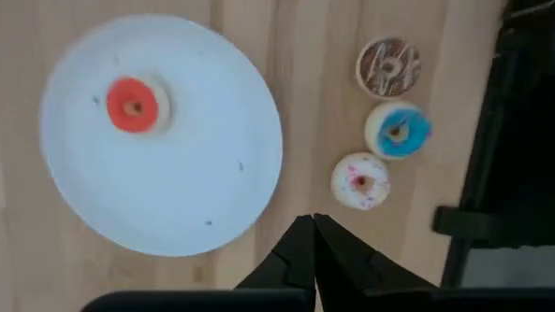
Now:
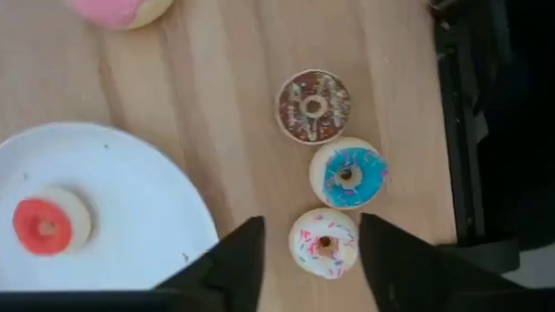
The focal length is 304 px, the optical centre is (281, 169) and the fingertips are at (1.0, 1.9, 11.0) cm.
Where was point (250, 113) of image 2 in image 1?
[333, 58]
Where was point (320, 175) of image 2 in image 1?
[377, 125]
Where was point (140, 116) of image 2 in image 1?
[236, 34]
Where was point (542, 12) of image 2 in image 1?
out of view
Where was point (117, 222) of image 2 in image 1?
[191, 120]
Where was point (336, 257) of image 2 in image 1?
[369, 194]
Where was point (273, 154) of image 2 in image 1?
[341, 98]
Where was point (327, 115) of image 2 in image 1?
[399, 76]
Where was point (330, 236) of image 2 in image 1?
[369, 176]
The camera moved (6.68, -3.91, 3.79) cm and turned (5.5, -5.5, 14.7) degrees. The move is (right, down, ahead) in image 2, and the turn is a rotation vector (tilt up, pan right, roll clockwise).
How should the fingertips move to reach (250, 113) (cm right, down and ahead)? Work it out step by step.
In image 1: (333, 58)
Lens distortion: small
With the camera's turn undone = (333, 58) rotated by (-5.5, 5.5, -14.7) degrees = (335, 75)
Shift in x = 335 - 250 = 85 px
Pixels from centre = 335 - 281 = 54 px
Depth = (focal length · move right - pixels from centre · move ahead) / shift = (304 · 6.68 - 54 · 3.79) / 85 = (2030.72 - 204.66) / 85 = 1826.06 / 85 = 21.5 cm
Right of the camera = (x - centre x) · depth / focal length = (250 - 281) · 21.5 / 304 = -2.2 cm
Down from the camera = (y - centre y) · depth / focal length = (113 - 169) · 21.5 / 304 = -4.0 cm
From the fingertips = (right, down, depth) - fingertips = (-2.2, -4.0, 21.5) - (1.0, 1.9, 11.0) = (-3.2, -5.9, 10.5) cm
Between the fingers? no
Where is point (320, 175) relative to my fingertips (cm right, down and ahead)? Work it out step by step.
In image 1: (377, 125)
Lens distortion: small
With the camera's turn undone = (377, 125) rotated by (-5.5, 5.5, -14.7) degrees = (397, 126)
Shift in x = 397 - 320 = 77 px
Pixels from centre = 397 - 281 = 116 px
Depth = (focal length · move right - pixels from centre · move ahead) / shift = (304 · 6.68 - 116 · 3.79) / 77 = (2030.72 - 439.64) / 77 = 1591.08 / 77 = 20.7 cm
Right of the camera = (x - centre x) · depth / focal length = (320 - 281) · 20.7 / 304 = 2.7 cm
Down from the camera = (y - centre y) · depth / focal length = (175 - 169) · 20.7 / 304 = 0.4 cm
From the fingertips = (right, down, depth) - fingertips = (2.7, 0.4, 20.7) - (1.0, 1.9, 11.0) = (1.7, -1.5, 9.7) cm
Between the fingers? no
